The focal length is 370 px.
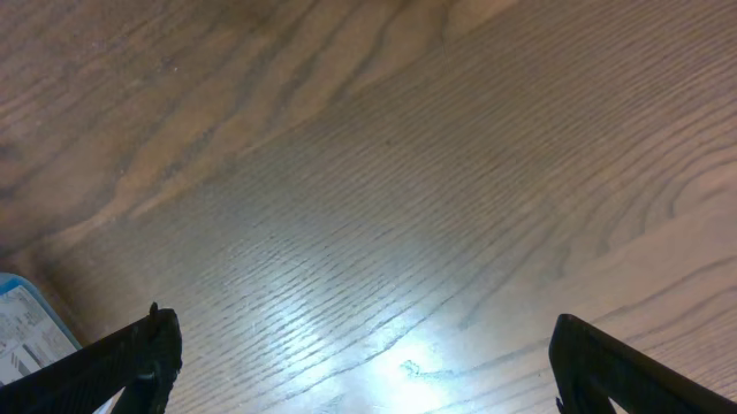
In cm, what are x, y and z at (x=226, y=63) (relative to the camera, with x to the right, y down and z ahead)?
(-8.0, -8.2, 21.4)

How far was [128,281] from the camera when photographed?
237mm

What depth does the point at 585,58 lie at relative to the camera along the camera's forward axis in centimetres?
22.7

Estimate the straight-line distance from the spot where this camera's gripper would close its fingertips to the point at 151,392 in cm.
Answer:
5.0

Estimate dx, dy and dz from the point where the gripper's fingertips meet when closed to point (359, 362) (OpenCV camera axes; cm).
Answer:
(-0.3, 7.5, 16.5)

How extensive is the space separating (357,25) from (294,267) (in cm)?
15.2

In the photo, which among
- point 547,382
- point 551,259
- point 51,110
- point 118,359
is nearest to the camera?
point 118,359

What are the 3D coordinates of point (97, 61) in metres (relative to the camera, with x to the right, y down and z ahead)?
(-0.151, -0.081, 0.209)

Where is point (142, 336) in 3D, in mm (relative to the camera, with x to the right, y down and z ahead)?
(-48, 28, 79)

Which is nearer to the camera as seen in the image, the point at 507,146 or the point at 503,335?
the point at 507,146

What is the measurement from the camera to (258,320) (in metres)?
0.248

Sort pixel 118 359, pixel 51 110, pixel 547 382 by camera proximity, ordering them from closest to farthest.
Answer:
1. pixel 118 359
2. pixel 51 110
3. pixel 547 382

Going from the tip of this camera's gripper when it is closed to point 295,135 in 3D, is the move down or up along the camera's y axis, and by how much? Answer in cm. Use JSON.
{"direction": "up", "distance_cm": 7.7}

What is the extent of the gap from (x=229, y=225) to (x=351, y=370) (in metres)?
0.130

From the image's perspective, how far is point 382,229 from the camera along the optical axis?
0.788ft

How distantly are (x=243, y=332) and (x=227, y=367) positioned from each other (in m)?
0.029

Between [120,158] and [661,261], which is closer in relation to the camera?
[120,158]

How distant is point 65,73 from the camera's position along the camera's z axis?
209mm

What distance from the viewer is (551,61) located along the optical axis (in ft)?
0.741

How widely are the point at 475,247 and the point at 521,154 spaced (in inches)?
2.62

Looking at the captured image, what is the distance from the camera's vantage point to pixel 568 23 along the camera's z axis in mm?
222

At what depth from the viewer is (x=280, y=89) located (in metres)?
0.219

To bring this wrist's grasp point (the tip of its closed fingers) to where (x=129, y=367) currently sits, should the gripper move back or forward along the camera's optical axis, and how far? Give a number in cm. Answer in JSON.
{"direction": "back", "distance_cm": 1.9}

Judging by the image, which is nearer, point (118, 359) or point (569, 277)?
point (118, 359)

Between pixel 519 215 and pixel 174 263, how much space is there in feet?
0.738

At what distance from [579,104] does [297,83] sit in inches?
6.87

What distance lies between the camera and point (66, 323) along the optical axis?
0.240m
